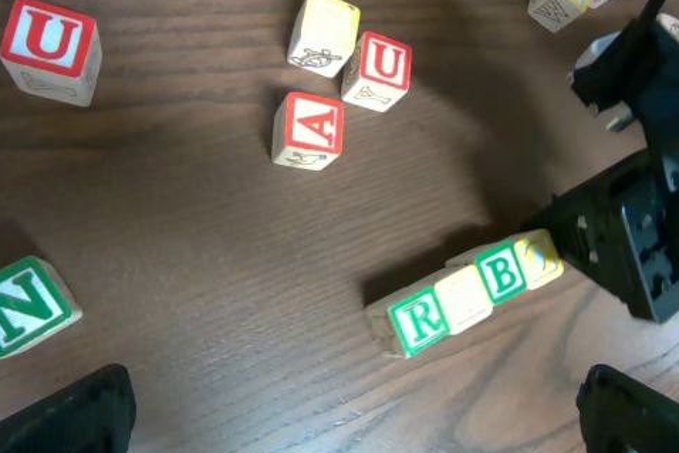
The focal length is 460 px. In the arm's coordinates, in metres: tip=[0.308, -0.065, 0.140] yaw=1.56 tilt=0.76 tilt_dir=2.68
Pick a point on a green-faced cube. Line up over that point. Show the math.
Green-faced cube: pixel (19, 306)
Going straight down, the gripper lands at: (234, 354)
Error right in the picture ≈ -0.086 m
Error up in the picture ≈ 0.020 m
Picture right, in the arm's axes = (cos(yaw), sin(yaw)) = (cos(1.56), sin(1.56)) = (0.011, 1.000)
Picture up, in the arm's axes = (-sin(yaw), cos(yaw)) = (-1.000, 0.011)
Move = error right · picture right + error up · picture up = -0.086 · (0.011, 1.000) + 0.020 · (-1.000, 0.011) = (-0.021, -0.086) m
New position = tip + move = (0.308, -0.065) + (-0.021, -0.086) = (0.287, -0.151) m
Length of the move = √((-0.021)² + (-0.086)²) = 0.089 m
Lined up to begin with (within 0.02 m)? 0.089 ≥ 0.02, so no
